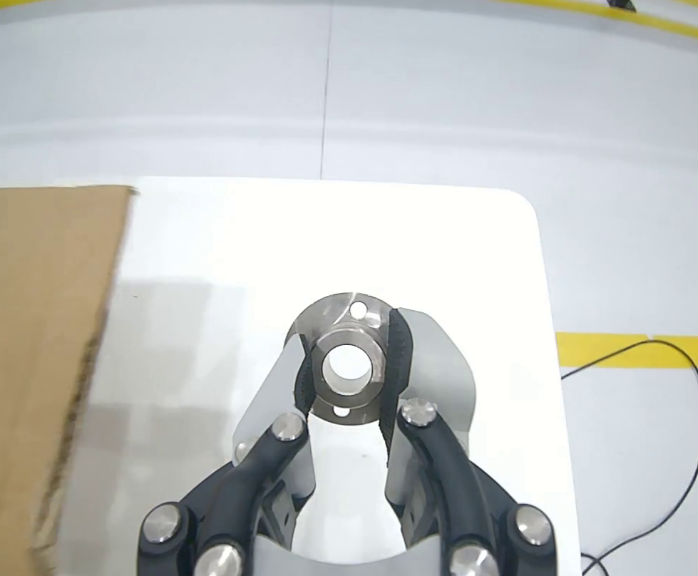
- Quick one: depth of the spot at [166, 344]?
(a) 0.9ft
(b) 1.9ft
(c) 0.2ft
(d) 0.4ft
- (a) 0.9ft
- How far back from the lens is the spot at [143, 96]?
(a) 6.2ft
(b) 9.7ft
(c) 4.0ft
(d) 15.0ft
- (c) 4.0ft
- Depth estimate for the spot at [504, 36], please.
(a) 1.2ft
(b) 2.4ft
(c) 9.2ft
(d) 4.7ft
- (d) 4.7ft
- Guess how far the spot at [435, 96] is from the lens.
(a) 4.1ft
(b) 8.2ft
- (a) 4.1ft
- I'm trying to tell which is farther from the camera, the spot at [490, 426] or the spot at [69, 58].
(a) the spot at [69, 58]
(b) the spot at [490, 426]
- (a) the spot at [69, 58]
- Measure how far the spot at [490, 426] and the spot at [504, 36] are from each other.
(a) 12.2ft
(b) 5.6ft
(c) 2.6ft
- (b) 5.6ft
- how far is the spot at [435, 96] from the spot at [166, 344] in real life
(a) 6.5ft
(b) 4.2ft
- (b) 4.2ft
